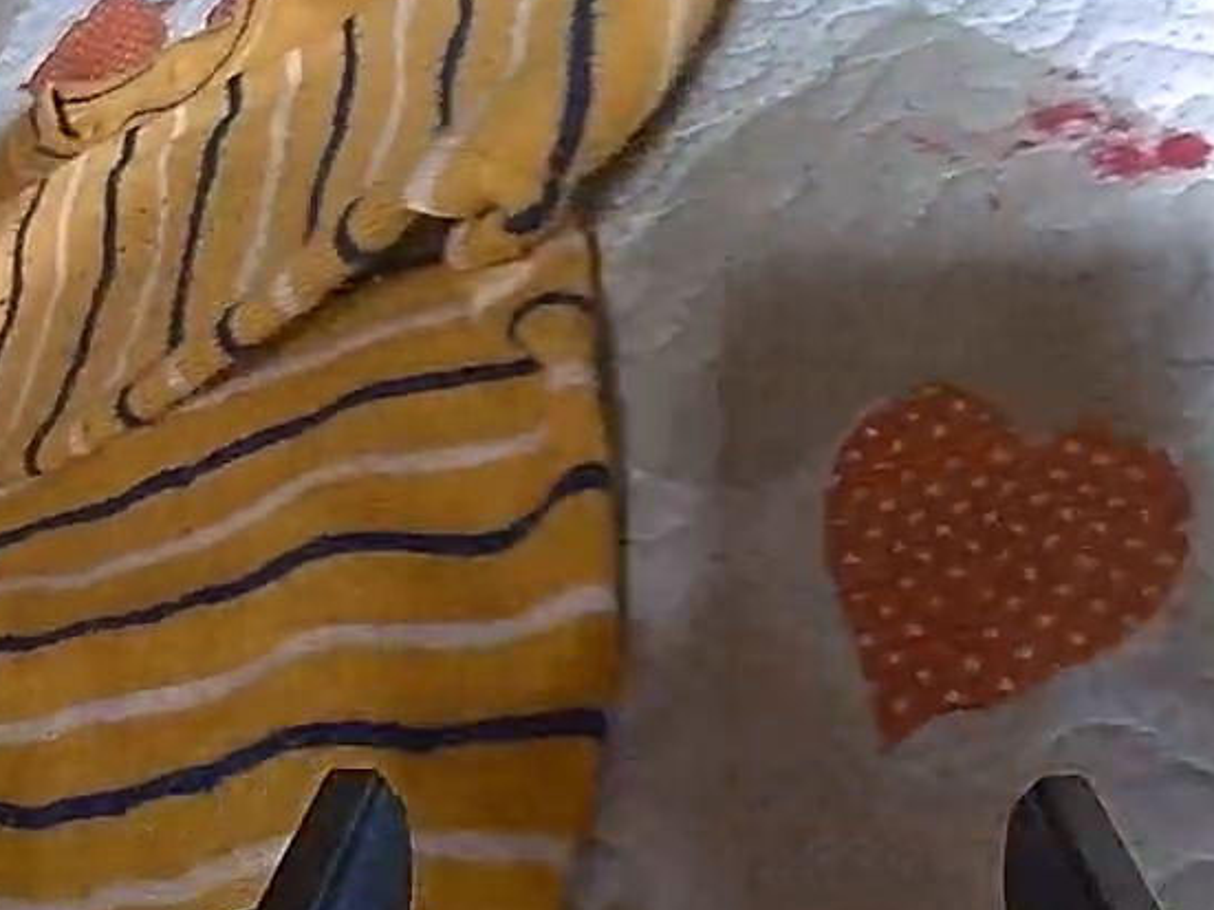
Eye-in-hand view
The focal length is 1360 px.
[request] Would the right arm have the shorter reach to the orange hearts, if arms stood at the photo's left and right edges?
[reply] yes
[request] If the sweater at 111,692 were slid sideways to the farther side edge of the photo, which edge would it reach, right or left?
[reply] right
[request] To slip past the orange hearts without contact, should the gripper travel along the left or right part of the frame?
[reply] left
